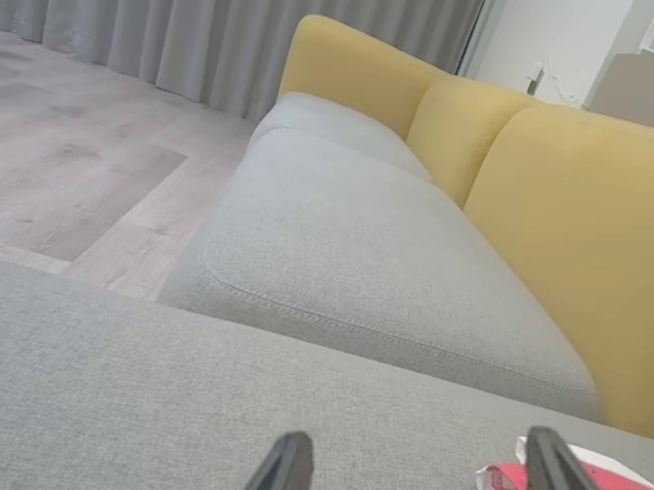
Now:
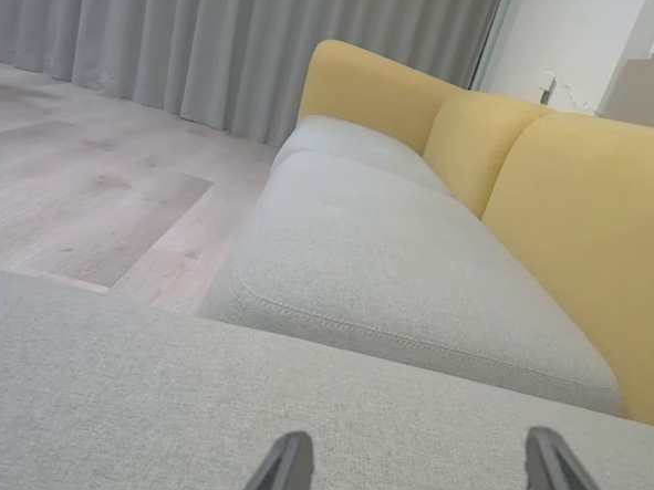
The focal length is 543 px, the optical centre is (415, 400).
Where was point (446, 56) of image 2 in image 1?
[434, 39]
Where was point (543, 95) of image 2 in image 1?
[530, 85]
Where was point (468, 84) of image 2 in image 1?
[455, 69]
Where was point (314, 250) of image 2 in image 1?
[286, 234]
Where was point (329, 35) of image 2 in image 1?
[314, 10]
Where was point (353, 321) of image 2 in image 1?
[324, 312]
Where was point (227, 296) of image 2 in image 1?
[190, 280]
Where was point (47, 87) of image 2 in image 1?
[15, 48]
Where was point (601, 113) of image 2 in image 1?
[588, 106]
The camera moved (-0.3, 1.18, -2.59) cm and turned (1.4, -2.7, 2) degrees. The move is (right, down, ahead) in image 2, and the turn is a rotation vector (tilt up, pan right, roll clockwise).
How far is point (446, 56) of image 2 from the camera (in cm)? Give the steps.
In image 1: (434, 39)
Lens distortion: too large to triangulate
Estimated depth ≈ 335.4 cm
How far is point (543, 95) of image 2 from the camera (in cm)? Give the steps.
In image 1: (530, 85)
Lens distortion: small
With the camera's turn undone = (530, 85) rotated by (-1.4, 2.7, -2) degrees = (544, 95)
Shift in x = 544 - 543 = 1 px, too small to triangulate
Estimated depth ≈ 221.1 cm
